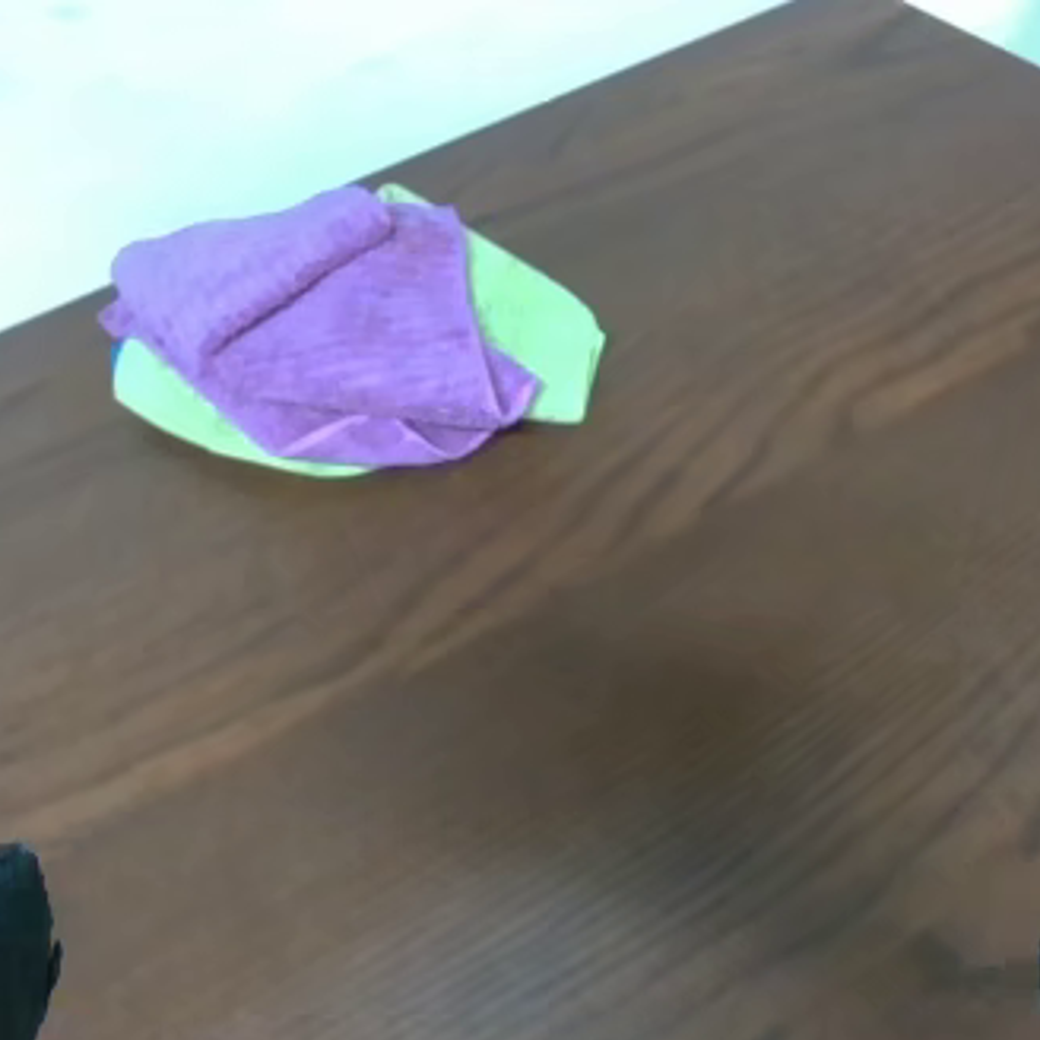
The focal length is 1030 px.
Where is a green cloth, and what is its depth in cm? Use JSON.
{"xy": [537, 321], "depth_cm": 48.5}
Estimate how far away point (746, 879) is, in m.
0.341
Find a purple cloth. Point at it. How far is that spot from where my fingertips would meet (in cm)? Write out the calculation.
Where the fingertips would meet: pixel (537, 944), depth ≈ 9.5 cm
Purple cloth: pixel (299, 305), depth ≈ 45.2 cm
Ahead = object depth - fingertip depth = 45.2 - 9.5 = 35.7 cm
Right of the fingertips ≈ -10.5 cm
Down from the fingertips ≈ -14.9 cm
Straight-line distance = sqrt(ahead^2 + right^2 + down^2) = sqrt(35.7^2 + (-10.5)^2 + (-14.9)^2) = 40.1 cm
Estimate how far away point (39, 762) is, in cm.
40.8
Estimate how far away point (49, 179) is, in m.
0.580
